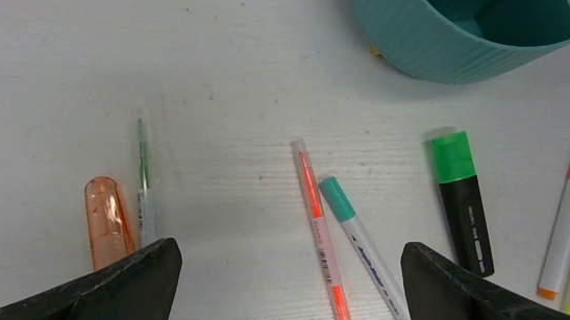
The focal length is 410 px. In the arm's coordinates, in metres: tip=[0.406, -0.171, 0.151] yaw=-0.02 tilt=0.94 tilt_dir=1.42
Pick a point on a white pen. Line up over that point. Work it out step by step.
White pen: pixel (391, 291)
Where the gripper would land: (263, 237)
Offset right in the picture ≈ 0.091 m
Offset up in the picture ≈ -0.039 m
Picture right, in the arm's axes = (cos(yaw), sin(yaw)) = (cos(-0.02), sin(-0.02)) = (1.000, -0.020)
Picture up, in the arm's axes = (-sin(yaw), cos(yaw)) = (0.020, 1.000)
Move = offset right * picture right + offset up * picture up = 0.091 * (1.000, -0.020) + (-0.039) * (0.020, 1.000) = (0.090, -0.041) m
New position = tip + move = (0.406, -0.171) + (0.090, -0.041) = (0.496, -0.212) m
Distance to move = sqrt(0.090^2 + (-0.041)^2) = 0.099 m
Lined up to begin with (within 0.02 m)? 0.099 >= 0.02, so no
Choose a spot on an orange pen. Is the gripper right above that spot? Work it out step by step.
Orange pen: pixel (305, 173)
Where the gripper would land: (263, 237)
Offset right in the picture ≈ 0.027 m
Offset up in the picture ≈ 0.043 m
Picture right, in the arm's axes = (cos(yaw), sin(yaw)) = (cos(-0.02), sin(-0.02)) = (1.000, -0.020)
Picture up, in the arm's axes = (-sin(yaw), cos(yaw)) = (0.020, 1.000)
Move = offset right * picture right + offset up * picture up = 0.027 * (1.000, -0.020) + 0.043 * (0.020, 1.000) = (0.028, 0.042) m
New position = tip + move = (0.406, -0.171) + (0.028, 0.042) = (0.434, -0.129) m
Distance to move = sqrt(0.028^2 + 0.042^2) = 0.050 m
Lined up (within 0.02 m)? 0.050 >= 0.02, so no
